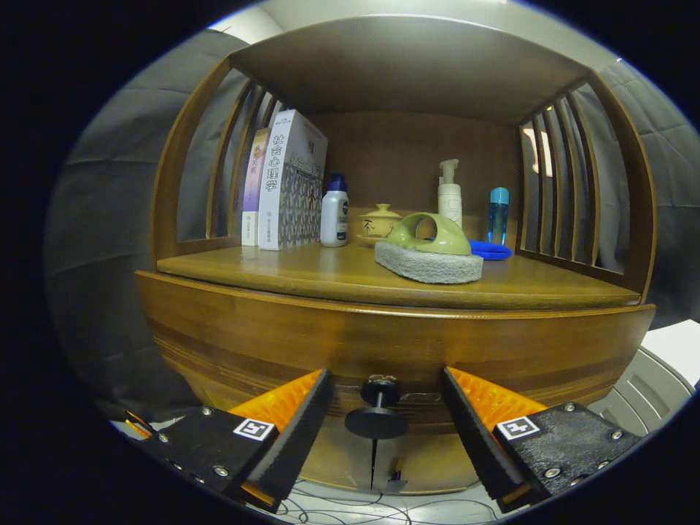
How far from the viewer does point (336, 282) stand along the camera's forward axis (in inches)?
6.43

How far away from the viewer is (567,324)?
113 mm

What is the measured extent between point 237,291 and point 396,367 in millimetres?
129

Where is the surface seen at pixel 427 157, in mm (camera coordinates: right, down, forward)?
(159, -264, 453)

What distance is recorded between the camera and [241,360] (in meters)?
0.166

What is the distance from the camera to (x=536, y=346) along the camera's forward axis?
120mm

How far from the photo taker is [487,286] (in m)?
0.160

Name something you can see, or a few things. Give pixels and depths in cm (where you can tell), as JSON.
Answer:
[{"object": "saucer", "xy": [370, 240]}, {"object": "countertop", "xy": [321, 273], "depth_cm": 18.9}, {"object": "white pump bottle", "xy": [449, 195], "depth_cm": 38.1}, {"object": "blue bottle", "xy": [498, 213], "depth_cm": 35.3}, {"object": "green handle", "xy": [450, 240], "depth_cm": 17.3}, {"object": "blue cloth", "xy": [491, 251], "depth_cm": 31.1}]

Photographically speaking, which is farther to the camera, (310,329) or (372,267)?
(372,267)

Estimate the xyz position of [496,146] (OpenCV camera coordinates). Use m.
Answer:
(0.318, -0.312, 0.406)

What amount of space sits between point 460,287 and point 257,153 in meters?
0.390

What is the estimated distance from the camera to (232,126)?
283 millimetres

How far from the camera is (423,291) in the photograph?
14.9 cm

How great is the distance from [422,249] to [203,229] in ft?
1.011

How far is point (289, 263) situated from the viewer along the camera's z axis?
23.1 centimetres

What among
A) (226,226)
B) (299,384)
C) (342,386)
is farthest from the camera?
(226,226)

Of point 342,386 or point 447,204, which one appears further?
point 447,204

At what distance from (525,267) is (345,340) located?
264 mm
